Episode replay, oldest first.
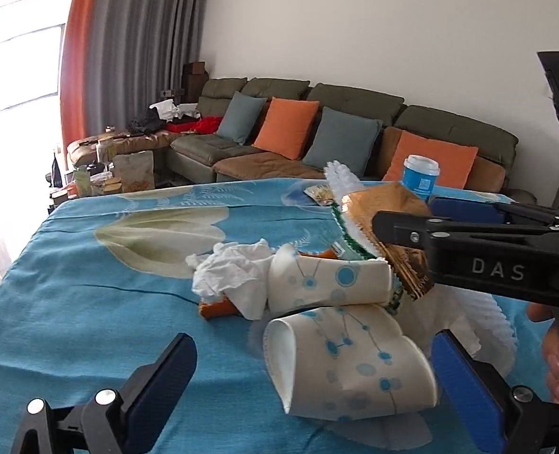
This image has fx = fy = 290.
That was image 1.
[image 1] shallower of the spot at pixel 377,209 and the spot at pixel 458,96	spot at pixel 377,209
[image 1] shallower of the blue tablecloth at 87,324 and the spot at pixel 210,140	blue tablecloth at 87,324
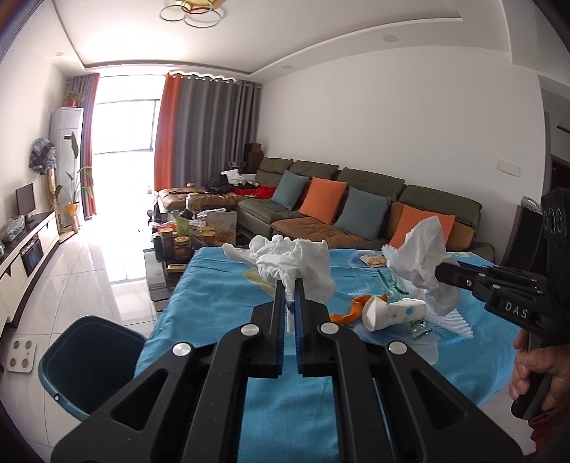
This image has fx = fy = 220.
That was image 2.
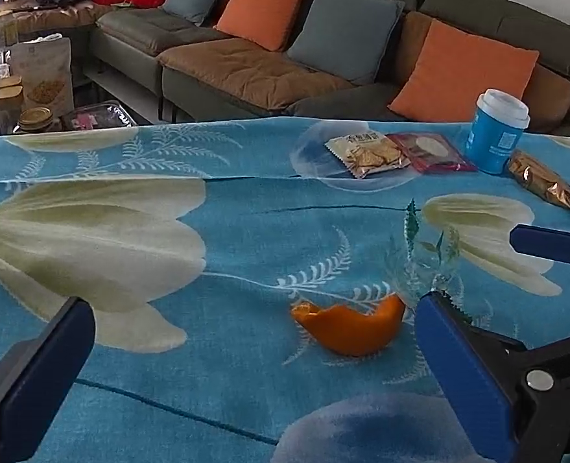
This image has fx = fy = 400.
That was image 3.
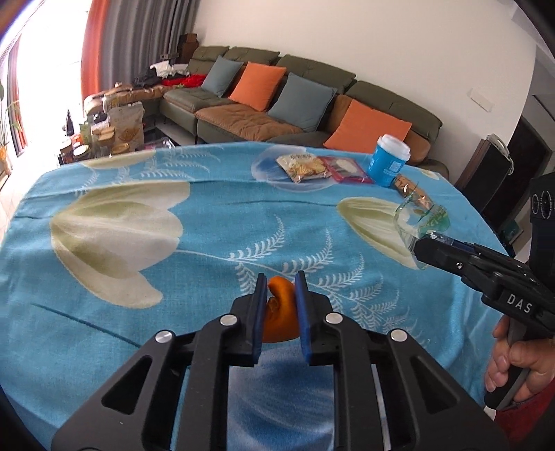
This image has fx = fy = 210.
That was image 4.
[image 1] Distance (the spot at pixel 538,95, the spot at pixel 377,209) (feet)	6
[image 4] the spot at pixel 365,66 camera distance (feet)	4
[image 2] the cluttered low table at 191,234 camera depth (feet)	4
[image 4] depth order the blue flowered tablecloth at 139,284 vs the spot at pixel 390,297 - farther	spot at pixel 390,297
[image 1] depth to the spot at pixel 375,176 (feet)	5
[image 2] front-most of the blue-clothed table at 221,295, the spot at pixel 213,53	blue-clothed table at 221,295
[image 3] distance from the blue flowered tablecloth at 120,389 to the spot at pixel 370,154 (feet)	1
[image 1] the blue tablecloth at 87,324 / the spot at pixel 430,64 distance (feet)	7
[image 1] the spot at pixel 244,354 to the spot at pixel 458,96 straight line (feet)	6
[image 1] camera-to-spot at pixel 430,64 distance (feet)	5
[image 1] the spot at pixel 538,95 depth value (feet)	3
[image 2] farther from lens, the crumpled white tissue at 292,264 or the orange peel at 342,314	orange peel
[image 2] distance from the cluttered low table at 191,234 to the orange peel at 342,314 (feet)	3
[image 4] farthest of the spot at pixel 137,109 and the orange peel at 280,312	spot at pixel 137,109
